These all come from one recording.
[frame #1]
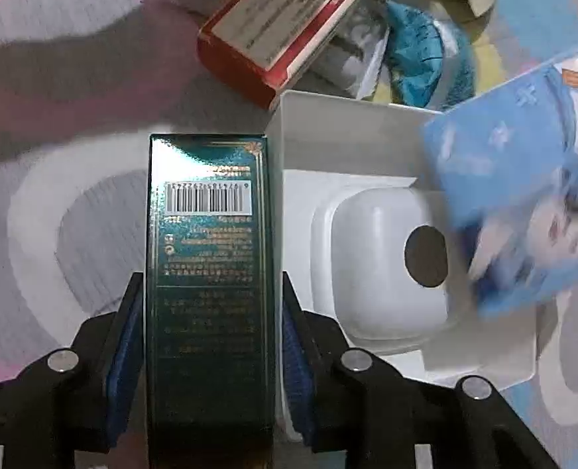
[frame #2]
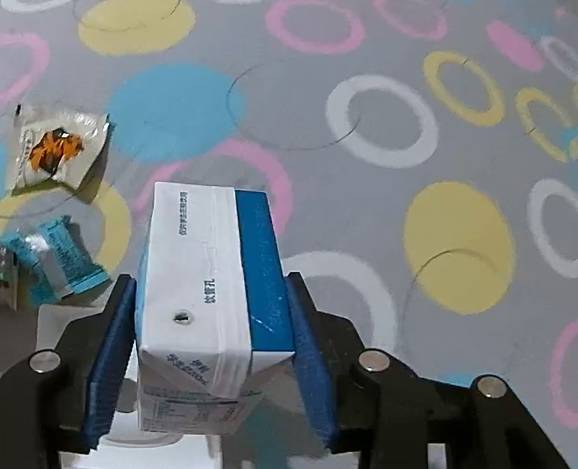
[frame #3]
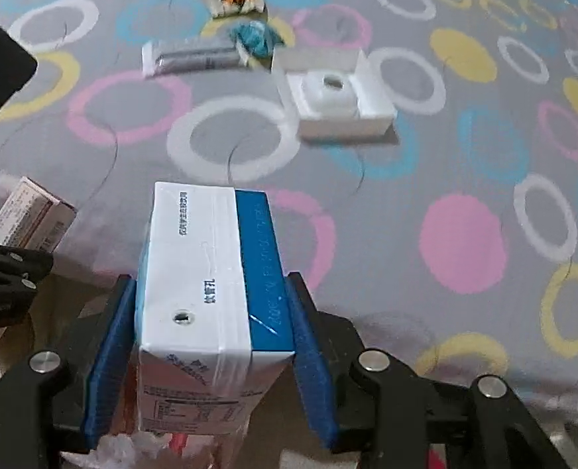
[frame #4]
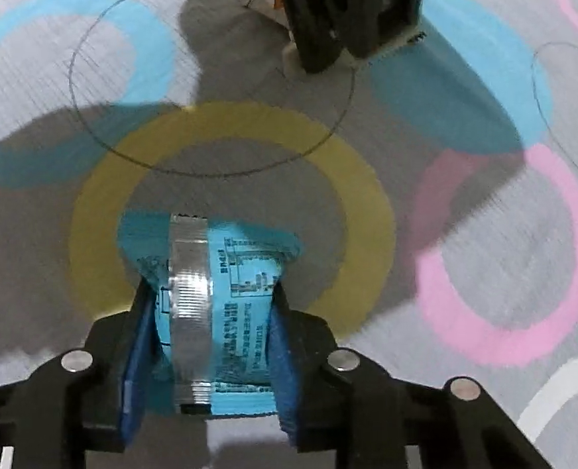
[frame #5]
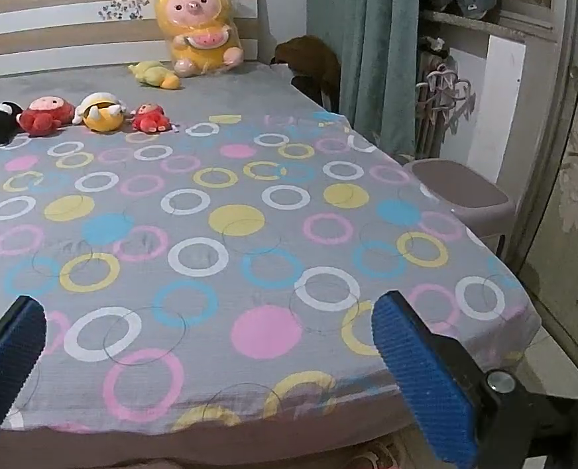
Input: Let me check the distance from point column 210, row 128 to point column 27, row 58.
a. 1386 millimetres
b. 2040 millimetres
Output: a
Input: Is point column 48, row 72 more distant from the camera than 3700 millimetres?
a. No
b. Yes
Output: a
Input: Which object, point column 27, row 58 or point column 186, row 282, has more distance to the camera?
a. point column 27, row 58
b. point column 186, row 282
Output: a
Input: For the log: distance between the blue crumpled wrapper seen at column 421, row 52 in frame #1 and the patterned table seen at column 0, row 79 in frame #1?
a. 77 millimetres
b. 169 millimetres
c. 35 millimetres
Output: b
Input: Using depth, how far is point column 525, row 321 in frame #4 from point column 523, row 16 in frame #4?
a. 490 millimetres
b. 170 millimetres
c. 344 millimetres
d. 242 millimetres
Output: b
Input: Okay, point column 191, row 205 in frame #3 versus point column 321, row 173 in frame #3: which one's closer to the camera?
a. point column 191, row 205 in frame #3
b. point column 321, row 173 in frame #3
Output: a
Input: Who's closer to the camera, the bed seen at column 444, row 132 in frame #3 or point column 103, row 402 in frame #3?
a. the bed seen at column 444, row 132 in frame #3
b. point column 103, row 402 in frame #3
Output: b
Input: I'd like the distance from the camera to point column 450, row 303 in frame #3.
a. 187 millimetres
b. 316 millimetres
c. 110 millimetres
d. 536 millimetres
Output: b
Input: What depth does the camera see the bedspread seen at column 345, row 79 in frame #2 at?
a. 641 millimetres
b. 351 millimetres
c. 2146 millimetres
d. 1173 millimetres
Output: b
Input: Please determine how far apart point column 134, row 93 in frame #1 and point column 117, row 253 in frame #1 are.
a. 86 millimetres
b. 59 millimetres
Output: b
